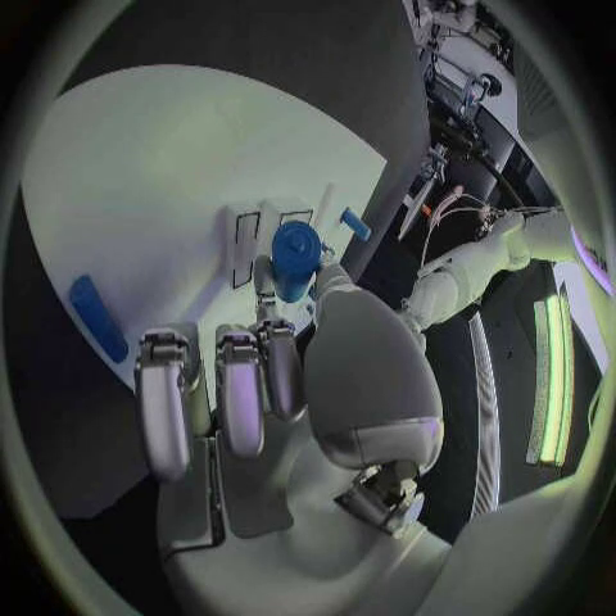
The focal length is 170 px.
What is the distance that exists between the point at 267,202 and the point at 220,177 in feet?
0.142

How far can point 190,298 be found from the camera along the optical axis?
0.120m

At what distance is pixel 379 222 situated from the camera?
45.9 centimetres

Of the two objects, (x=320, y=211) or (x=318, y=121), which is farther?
(x=320, y=211)

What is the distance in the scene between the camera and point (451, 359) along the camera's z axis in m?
1.438

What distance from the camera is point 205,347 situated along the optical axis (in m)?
0.170

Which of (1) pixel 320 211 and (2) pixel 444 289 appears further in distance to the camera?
(2) pixel 444 289

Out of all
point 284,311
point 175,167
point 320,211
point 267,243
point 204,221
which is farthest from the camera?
point 284,311

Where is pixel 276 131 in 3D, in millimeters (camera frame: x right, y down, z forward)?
(-18, -95, 92)

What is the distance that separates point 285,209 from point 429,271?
1.201ft

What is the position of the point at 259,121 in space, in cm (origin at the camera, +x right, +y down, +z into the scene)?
(-2.7, -9.1, 7.9)

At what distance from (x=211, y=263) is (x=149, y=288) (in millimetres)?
48

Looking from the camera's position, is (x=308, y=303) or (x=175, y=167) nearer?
(x=175, y=167)

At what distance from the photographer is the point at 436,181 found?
41.74 inches

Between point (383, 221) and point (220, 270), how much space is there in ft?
1.702

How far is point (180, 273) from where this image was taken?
0.332ft

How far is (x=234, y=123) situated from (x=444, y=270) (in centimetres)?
42.7

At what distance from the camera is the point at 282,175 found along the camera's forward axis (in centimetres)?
12.0

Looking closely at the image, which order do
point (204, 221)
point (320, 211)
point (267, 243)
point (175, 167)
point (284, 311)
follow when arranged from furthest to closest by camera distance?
point (284, 311) > point (320, 211) > point (267, 243) > point (204, 221) > point (175, 167)

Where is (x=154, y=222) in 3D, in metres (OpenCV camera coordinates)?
(-0.082, -0.037, 0.069)

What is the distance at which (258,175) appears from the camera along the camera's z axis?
0.105m

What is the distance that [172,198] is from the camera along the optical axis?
0.231 ft

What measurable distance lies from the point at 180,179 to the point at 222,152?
27 mm
